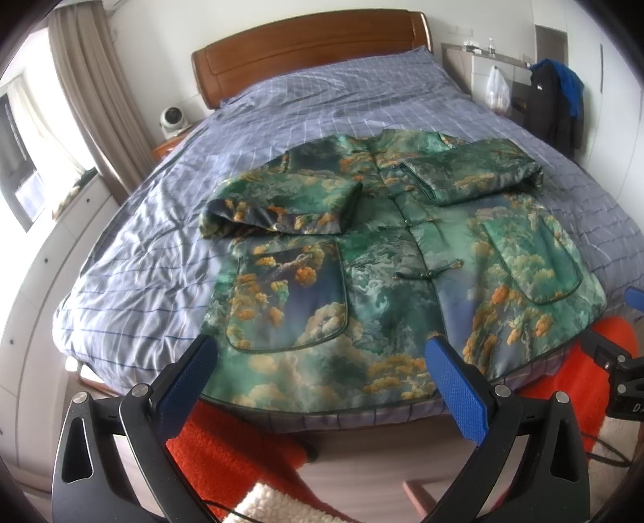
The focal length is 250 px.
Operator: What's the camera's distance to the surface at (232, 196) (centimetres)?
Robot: About 31.7 centimetres.
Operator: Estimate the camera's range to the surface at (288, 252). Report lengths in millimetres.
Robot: About 325 millimetres.
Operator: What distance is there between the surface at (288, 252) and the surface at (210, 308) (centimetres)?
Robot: About 12.8 centimetres.
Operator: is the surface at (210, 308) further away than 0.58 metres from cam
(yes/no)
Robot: No.
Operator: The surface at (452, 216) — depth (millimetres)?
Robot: About 302 millimetres.
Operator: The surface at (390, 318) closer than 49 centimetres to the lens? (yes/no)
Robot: Yes.
